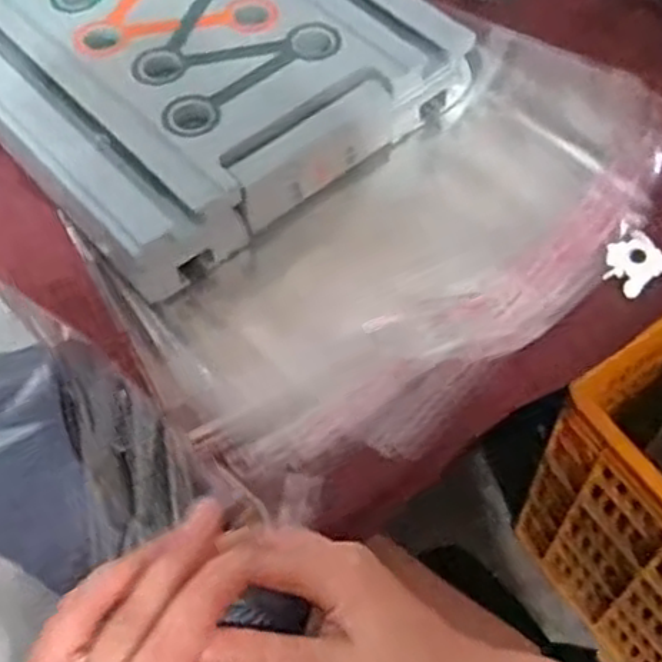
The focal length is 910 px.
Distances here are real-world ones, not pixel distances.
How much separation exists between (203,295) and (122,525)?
0.25m

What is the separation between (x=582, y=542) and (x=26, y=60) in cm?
80.3

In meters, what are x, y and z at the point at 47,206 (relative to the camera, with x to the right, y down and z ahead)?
(-0.205, -0.090, 0.658)

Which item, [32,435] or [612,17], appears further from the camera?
[612,17]

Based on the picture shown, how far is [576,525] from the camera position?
3.531 feet

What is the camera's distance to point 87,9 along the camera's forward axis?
26.95 inches

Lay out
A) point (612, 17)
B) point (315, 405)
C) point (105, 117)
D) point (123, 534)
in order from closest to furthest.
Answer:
point (123, 534), point (315, 405), point (105, 117), point (612, 17)

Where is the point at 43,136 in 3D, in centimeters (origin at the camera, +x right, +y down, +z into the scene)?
(-19.2, -13.0, 60.7)

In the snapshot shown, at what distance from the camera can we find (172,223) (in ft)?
1.86

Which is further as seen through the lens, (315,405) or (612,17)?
(612,17)

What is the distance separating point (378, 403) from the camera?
55.7 cm

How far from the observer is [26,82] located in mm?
635

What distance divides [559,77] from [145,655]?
1.659ft

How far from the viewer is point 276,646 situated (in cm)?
38.4

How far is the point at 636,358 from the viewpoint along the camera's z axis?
103.0cm

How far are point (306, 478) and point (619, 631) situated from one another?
0.75 meters

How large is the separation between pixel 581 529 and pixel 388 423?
605 millimetres

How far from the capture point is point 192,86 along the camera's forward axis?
0.63 m

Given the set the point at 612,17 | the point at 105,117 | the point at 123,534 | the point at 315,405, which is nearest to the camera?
the point at 123,534

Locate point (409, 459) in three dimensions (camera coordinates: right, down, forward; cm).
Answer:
(4.8, 7.8, 55.5)

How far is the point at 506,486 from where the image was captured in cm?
130.5

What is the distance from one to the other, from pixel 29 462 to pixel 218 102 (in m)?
0.31

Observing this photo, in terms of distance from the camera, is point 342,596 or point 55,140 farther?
point 55,140
